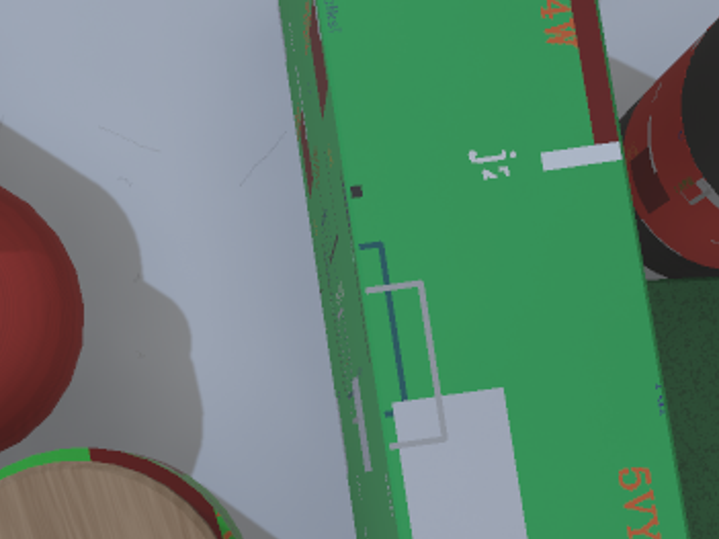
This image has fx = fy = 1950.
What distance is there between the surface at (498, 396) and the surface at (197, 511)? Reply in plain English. ~0.128 meters
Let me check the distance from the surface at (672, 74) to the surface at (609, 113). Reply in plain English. Looks like 0.110 meters.
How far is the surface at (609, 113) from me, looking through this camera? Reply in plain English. The depth is 0.383 meters.
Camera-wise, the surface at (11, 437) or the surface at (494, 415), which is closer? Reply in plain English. The surface at (494, 415), I think.
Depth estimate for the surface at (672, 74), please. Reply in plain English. That's 0.488 meters.
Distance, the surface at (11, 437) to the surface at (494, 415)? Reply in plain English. It's about 0.185 meters.
